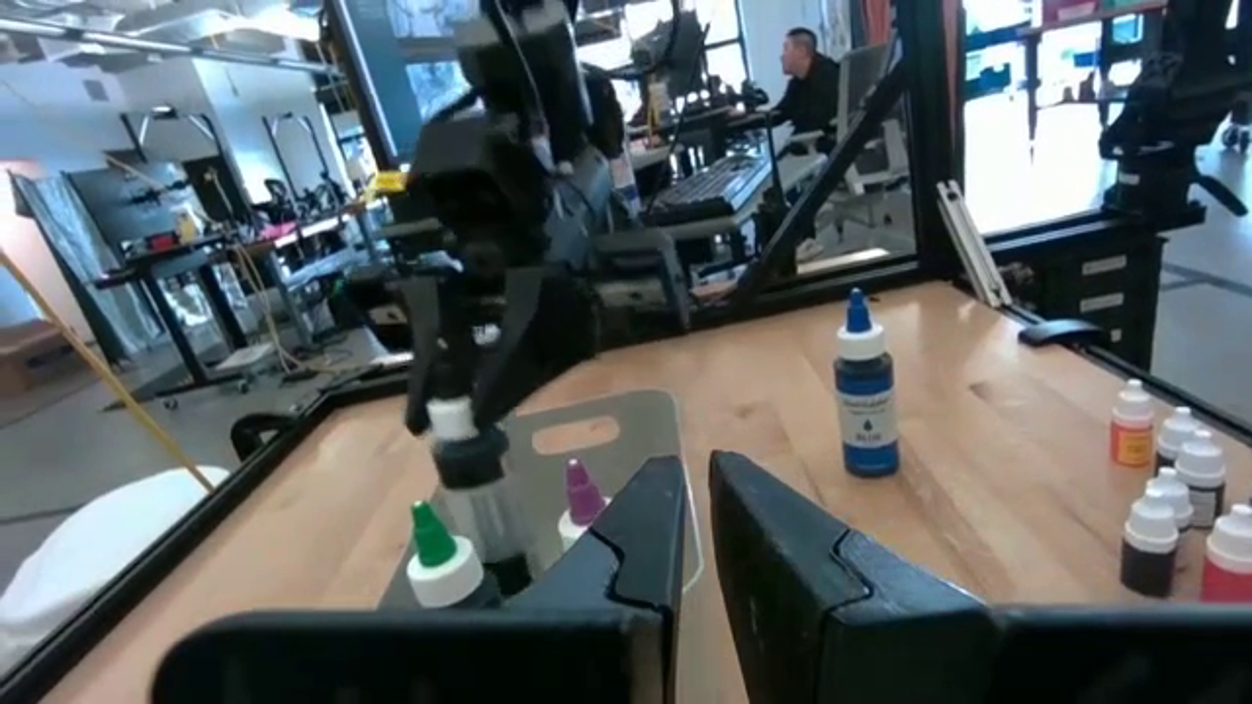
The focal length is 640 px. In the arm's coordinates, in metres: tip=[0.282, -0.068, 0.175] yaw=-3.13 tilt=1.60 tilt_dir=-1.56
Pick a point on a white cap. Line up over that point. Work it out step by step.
White cap: pixel (1149, 534)
Going straight down, the gripper lands: below the picture
Error right in the picture ≈ 0.188 m
Error up in the picture ≈ 0.135 m
Picture right, in the arm's axes = (cos(yaw), sin(yaw)) = (cos(-3.13), sin(-3.13)) = (-1.000, -0.012)
Picture up, in the arm's axes = (-sin(yaw), cos(yaw)) = (0.012, -1.000)
Move = error right × picture right + error up × picture up = 0.188 × (-1.000, -0.012) + 0.135 × (0.012, -1.000) = (-0.186, -0.137) m
New position = tip + move = (0.282, -0.068) + (-0.186, -0.137) = (0.096, -0.205) m
Distance to move = √((-0.186)² + (-0.137)²) = 0.231 m
Lined up to begin with (within 0.02 m)? 0.231 ≥ 0.02, so no
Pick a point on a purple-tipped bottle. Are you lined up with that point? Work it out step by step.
Purple-tipped bottle: pixel (583, 497)
Going straight down, the gripper lands: below the picture
Error right in the picture ≈ -0.046 m
Error up in the picture ≈ 0.129 m
Picture right, in the arm's axes = (cos(yaw), sin(yaw)) = (cos(-3.13), sin(-3.13)) = (-1.000, -0.012)
Picture up, in the arm's axes = (-sin(yaw), cos(yaw)) = (0.012, -1.000)
Move = error right × picture right + error up × picture up = -0.046 × (-1.000, -0.012) + 0.129 × (0.012, -1.000) = (0.048, -0.128) m
New position = tip + move = (0.282, -0.068) + (0.048, -0.128) = (0.330, -0.196) m
Distance to move = √(0.048² + (-0.128)²) = 0.137 m
Lined up (within 0.02 m)? 0.137 ≥ 0.02, so no
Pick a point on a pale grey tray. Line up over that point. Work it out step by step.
Pale grey tray: pixel (640, 411)
Going straight down, the gripper lands: below the picture
Error right in the picture ≈ -0.027 m
Error up in the picture ≈ 0.276 m
Picture right, in the arm's axes = (cos(yaw), sin(yaw)) = (cos(-3.13), sin(-3.13)) = (-1.000, -0.012)
Picture up, in the arm's axes = (-sin(yaw), cos(yaw)) = (0.012, -1.000)
Move = error right × picture right + error up × picture up = -0.027 × (-1.000, -0.012) + 0.276 × (0.012, -1.000) = (0.030, -0.276) m
New position = tip + move = (0.282, -0.068) + (0.030, -0.276) = (0.312, -0.344) m
Distance to move = √(0.030² + (-0.276)²) = 0.278 m
Lined up to begin with (within 0.02 m)? 0.278 ≥ 0.02, so no
